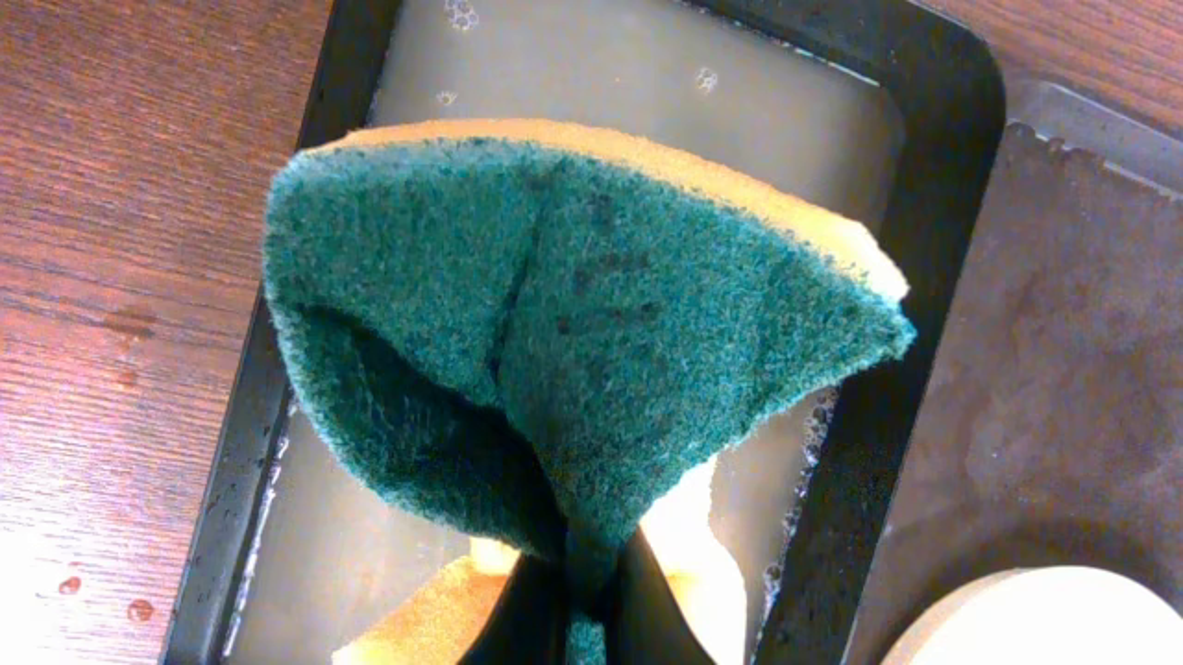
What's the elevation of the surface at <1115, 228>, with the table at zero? About 0.000 meters.
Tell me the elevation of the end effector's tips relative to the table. About 0.105 meters.
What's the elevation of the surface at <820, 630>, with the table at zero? About 0.027 meters.
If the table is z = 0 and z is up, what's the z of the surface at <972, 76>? About 0.036 meters.
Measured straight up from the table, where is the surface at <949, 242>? About 0.035 meters.
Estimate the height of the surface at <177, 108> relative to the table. About 0.000 meters.
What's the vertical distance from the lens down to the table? About 0.195 meters.
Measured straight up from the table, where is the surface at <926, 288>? About 0.031 meters.
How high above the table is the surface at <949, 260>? About 0.037 meters.
